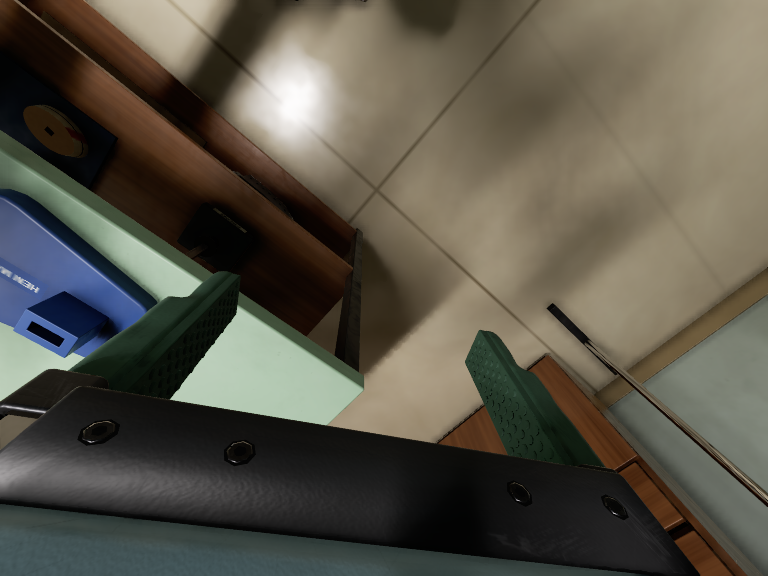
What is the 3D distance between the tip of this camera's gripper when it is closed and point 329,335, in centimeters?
108.8

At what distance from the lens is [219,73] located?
34.33 inches

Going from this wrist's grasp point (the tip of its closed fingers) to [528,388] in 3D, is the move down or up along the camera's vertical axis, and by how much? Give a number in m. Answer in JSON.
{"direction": "down", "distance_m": 0.021}

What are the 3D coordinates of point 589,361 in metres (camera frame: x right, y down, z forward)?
(0.840, 0.300, 1.324)

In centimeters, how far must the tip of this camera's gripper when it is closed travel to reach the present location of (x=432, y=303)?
104.7

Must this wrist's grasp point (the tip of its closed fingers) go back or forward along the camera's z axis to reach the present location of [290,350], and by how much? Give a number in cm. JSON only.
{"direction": "forward", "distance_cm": 18.8}

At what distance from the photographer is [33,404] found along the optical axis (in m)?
0.06

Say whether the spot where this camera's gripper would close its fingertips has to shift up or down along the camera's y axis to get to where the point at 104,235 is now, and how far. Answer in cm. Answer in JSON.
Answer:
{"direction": "up", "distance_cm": 6.2}

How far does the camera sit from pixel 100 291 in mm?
282

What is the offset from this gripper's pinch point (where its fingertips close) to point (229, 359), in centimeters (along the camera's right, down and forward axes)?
(-15.2, 5.9, 18.9)

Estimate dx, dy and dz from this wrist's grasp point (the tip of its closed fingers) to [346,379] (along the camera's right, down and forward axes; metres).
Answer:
(-0.031, 0.086, 0.207)

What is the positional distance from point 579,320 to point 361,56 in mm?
1164

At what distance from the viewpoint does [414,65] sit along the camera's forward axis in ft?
2.92

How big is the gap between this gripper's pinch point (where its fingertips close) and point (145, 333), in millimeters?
83

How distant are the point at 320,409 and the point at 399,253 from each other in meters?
0.78

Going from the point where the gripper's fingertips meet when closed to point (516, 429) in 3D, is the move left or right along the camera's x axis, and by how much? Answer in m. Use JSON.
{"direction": "right", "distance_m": 0.056}

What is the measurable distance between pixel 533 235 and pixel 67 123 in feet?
3.87

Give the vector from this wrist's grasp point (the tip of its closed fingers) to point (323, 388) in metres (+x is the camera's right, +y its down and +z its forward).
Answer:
(-0.057, 0.096, 0.210)

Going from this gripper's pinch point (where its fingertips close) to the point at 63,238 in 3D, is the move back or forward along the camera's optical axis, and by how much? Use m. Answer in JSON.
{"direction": "forward", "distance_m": 0.115}

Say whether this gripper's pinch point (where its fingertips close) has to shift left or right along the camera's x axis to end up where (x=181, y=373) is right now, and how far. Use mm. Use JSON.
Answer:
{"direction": "left", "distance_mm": 51}
